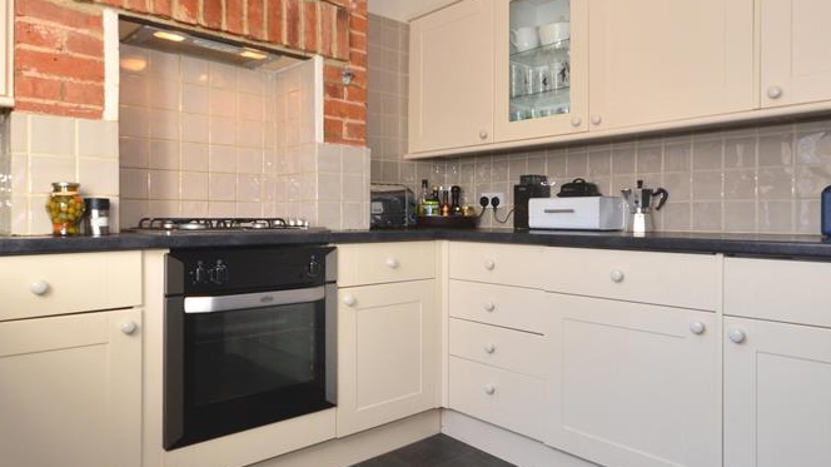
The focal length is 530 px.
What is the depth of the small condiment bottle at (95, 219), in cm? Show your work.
Opposite edges: (97, 197), (97, 236)
Actual size ≈ 11.8 cm
Apparent size = 236 - 197 = 39 px
Depth = focal length × actual size / apparent size = 530 × 11.8 / 39 = 160.4 cm
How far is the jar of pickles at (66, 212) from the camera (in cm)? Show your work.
Opposite edges: (64, 182), (64, 236)
Actual size ≈ 15.3 cm
Apparent size = 236 - 182 = 54 px
Depth = focal length × actual size / apparent size = 530 × 15.3 / 54 = 150.2 cm
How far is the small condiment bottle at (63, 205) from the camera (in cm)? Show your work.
Opposite edges: (65, 182), (65, 236)
Actual size ≈ 15.3 cm
Apparent size = 236 - 182 = 54 px
Depth = focal length × actual size / apparent size = 530 × 15.3 / 54 = 150.2 cm
